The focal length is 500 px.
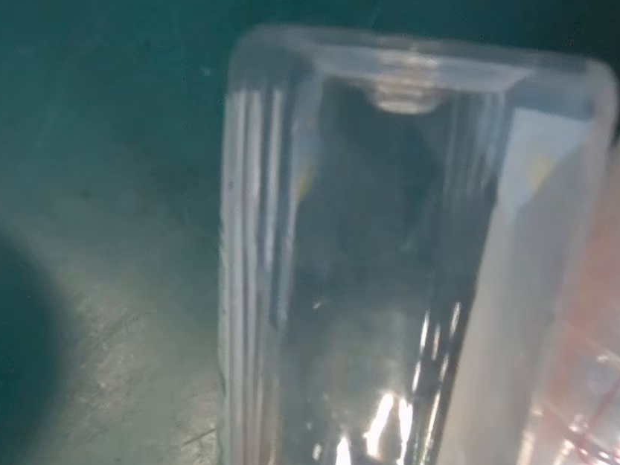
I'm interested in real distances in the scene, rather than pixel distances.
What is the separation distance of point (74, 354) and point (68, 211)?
3.9 centimetres

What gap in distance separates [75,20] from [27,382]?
93 mm

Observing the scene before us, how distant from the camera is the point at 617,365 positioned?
9.6 centimetres

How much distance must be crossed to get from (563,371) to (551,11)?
81mm

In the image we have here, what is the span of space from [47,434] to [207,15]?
0.121m

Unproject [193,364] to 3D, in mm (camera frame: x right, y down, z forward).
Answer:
(-34, 37, 146)

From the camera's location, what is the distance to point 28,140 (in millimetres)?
127

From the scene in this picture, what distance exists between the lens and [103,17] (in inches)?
4.74

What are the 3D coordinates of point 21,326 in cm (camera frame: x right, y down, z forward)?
(-7.9, 2.5, 14.1)

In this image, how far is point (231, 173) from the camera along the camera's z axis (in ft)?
0.423

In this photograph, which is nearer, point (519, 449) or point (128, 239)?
point (519, 449)

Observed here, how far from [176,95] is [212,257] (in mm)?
40

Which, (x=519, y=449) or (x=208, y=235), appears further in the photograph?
(x=208, y=235)

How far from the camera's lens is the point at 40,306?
13.9 centimetres

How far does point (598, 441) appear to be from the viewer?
10.0 cm

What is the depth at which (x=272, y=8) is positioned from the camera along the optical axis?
12.1cm

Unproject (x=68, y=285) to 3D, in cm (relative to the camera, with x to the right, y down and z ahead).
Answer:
(-6.5, 1.4, 13.8)

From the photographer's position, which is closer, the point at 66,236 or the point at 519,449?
the point at 519,449

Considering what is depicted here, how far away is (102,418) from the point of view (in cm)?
15.0

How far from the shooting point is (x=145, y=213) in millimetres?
133
